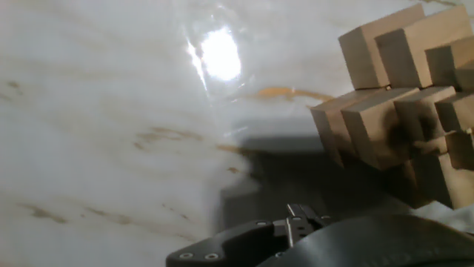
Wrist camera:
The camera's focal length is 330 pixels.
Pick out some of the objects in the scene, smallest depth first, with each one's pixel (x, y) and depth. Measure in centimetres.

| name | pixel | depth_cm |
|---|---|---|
| wooden block | [456, 112] | 21.1 |
| wooden block | [417, 112] | 23.0 |
| wooden block | [444, 61] | 23.5 |
| wooden block | [376, 133] | 26.0 |
| wooden block | [402, 50] | 26.3 |
| wooden block | [438, 145] | 26.3 |
| wooden block | [437, 179] | 27.9 |
| wooden block | [334, 135] | 30.7 |
| wooden block | [366, 68] | 31.7 |
| wooden block | [401, 182] | 33.2 |

